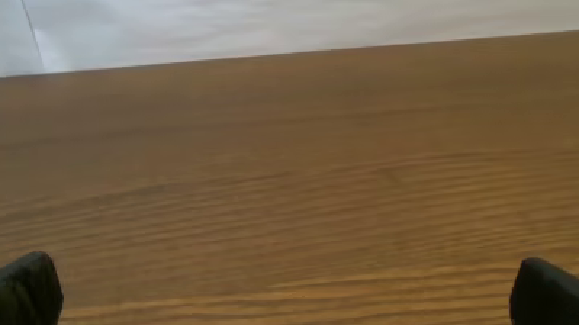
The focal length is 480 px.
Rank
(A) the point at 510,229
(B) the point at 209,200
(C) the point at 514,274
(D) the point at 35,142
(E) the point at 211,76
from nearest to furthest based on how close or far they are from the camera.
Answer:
(C) the point at 514,274 → (A) the point at 510,229 → (B) the point at 209,200 → (D) the point at 35,142 → (E) the point at 211,76

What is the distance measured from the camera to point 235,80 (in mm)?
570

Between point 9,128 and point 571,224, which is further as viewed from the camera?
point 9,128

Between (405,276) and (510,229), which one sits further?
(510,229)

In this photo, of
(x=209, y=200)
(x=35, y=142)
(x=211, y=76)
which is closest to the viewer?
(x=209, y=200)

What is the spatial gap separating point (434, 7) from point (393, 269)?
1.383 ft

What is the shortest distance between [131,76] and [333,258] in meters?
0.388

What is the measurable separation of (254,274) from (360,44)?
0.413 metres

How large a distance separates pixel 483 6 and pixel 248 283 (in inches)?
20.06

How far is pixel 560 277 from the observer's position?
0.087m

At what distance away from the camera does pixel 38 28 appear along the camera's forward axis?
577 mm

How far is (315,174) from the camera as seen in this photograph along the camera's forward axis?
0.413m

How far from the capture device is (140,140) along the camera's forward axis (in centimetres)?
47.0

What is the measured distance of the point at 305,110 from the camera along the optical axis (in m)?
0.505

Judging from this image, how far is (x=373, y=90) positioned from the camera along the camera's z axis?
1.760 feet

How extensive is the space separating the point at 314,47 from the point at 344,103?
153 mm

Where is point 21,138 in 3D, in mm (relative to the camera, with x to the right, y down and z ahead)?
(-275, -25, 480)

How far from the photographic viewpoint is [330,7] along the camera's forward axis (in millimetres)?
605

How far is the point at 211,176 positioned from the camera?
41.6 centimetres

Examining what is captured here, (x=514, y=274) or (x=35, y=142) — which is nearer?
(x=514, y=274)

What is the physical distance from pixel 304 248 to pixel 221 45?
0.366 metres

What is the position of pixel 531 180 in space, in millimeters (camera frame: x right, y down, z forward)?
(202, 15, 398)

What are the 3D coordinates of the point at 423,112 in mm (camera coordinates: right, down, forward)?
(139, -52, 493)
